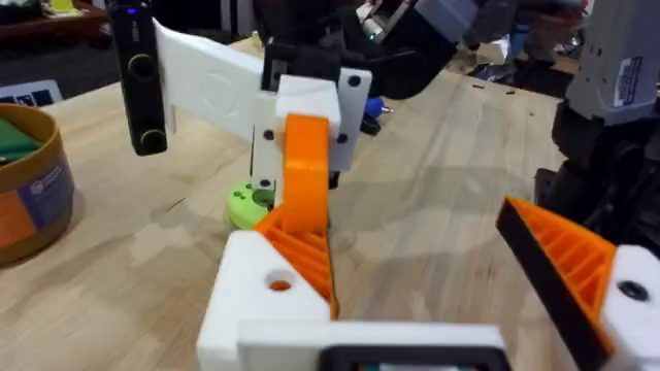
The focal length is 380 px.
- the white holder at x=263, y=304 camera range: 12.6 centimeters
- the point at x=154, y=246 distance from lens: 36.7 centimeters
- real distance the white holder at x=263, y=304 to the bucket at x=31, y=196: 29.4 centimeters
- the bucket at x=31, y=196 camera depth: 31.3 centimeters
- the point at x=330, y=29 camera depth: 31.6 centimeters
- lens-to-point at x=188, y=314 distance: 31.2 centimeters
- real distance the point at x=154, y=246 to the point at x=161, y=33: 20.1 centimeters
